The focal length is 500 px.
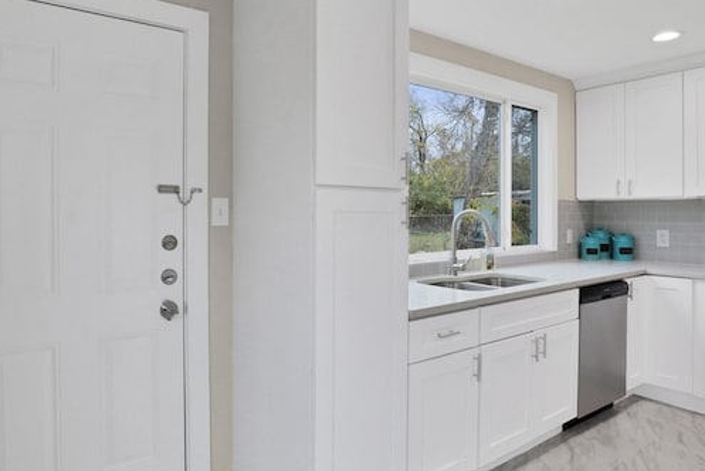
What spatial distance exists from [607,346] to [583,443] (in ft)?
1.98

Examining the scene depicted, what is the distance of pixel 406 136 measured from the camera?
193 centimetres

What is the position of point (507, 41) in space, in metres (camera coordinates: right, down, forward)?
(0.94, -1.19, 3.10)

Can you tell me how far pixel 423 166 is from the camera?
3.11m

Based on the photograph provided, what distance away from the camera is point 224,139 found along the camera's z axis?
212 centimetres

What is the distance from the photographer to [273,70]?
1.86m

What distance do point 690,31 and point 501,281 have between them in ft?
5.91

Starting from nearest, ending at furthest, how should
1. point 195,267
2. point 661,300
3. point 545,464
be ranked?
1. point 195,267
2. point 545,464
3. point 661,300

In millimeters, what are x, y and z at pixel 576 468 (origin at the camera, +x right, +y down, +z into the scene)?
(1093, 1143, 2546)

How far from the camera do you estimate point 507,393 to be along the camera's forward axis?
2.44m

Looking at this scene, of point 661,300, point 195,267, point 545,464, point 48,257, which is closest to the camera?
point 48,257

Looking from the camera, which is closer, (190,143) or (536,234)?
(190,143)

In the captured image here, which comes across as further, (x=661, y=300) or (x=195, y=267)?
(x=661, y=300)

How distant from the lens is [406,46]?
6.32 feet

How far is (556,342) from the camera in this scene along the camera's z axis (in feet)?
8.92

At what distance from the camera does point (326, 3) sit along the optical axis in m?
1.67

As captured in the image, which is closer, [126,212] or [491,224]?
[126,212]

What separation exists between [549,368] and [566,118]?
2.17m

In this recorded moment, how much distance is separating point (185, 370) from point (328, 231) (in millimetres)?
897

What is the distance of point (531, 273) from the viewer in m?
3.19

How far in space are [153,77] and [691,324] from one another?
3.42 m

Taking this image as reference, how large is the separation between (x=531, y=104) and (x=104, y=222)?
10.0 feet

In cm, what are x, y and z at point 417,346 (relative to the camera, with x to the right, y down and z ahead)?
(26, 44, 201)
